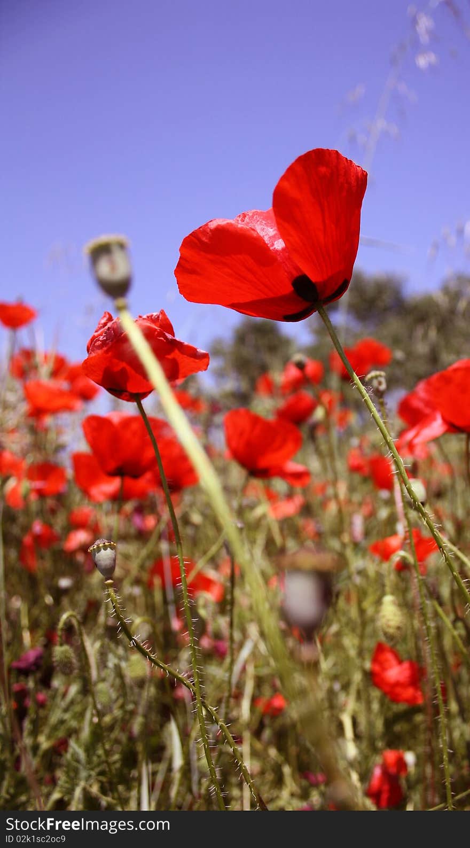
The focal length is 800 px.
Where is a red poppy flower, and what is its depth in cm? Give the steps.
Position in the image: (281, 244)
Endpoints: (195, 302), (366, 183)
Span in the image = √((366 − 195)² + (302 − 183)²) = 208 px
Real span ≈ 6.8 cm
Depth = focal length × real span / span in the image = 800 × 6.8 / 208 = 26.2 cm
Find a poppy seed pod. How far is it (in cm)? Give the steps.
Position in the image: (111, 264)
Endpoints: (102, 235), (120, 297)
Span in the image = √((120 − 102)² + (297 − 235)²) = 65 px
Real span ≈ 1.5 cm
Depth = focal length × real span / span in the image = 800 × 1.5 / 65 = 18.5 cm
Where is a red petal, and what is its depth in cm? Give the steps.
Position in the image: (322, 216)
Endpoints: (318, 148), (325, 300)
Span in the image = √((325 − 318)² + (300 − 148)²) = 152 px
Real span ≈ 4.8 cm
Depth = focal length × real span / span in the image = 800 × 4.8 / 152 = 25.3 cm
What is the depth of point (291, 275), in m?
0.28
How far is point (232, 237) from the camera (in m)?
0.26
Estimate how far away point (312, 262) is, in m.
0.27
